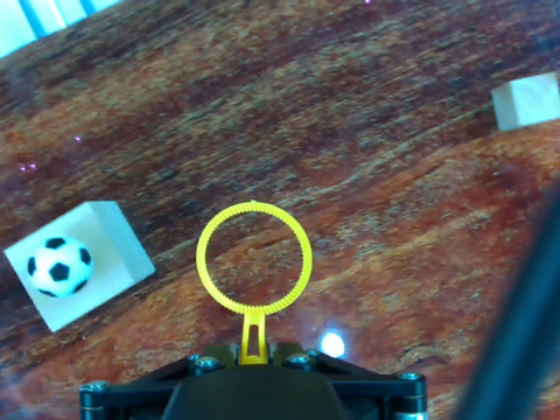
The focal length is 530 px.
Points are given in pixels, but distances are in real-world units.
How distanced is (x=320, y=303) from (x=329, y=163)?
0.336ft

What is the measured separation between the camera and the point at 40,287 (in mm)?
288

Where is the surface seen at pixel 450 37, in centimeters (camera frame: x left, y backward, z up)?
(-12.2, -38.5, 12.3)

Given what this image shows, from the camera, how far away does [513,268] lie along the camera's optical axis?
0.390m

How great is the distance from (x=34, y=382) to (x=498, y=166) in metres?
0.374

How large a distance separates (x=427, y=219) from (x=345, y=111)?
98mm

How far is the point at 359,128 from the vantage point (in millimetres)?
384

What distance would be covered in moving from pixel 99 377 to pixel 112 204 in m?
0.129

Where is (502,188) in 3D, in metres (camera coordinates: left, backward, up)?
(-0.160, -0.389, 0.015)

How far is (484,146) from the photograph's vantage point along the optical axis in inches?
15.26

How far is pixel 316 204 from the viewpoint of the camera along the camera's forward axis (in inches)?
15.16

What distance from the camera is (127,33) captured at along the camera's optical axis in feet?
1.242

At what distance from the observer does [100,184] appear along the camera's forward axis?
0.380m

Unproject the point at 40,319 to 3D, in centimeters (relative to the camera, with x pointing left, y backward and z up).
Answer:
(17.6, -38.0, -8.0)

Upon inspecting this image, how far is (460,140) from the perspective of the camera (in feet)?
1.270

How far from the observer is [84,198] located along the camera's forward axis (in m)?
0.380

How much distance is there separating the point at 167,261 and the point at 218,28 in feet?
0.568

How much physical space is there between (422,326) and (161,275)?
0.195m
